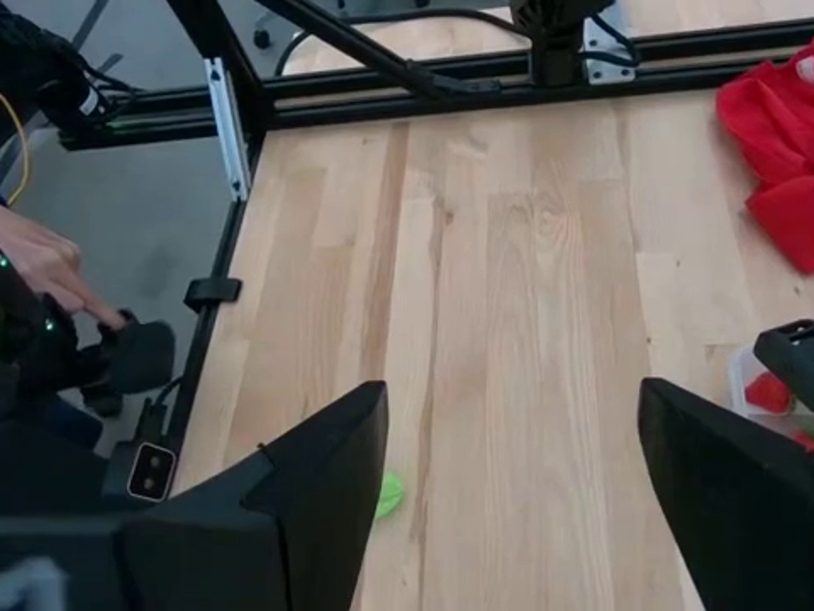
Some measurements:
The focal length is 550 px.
is the gripper right of the strawberry @ (767, 392)
no
Along the direction of approach, how far does the strawberry @ (767, 392) lie ahead of the tips?
27.7 centimetres from the fingertips.
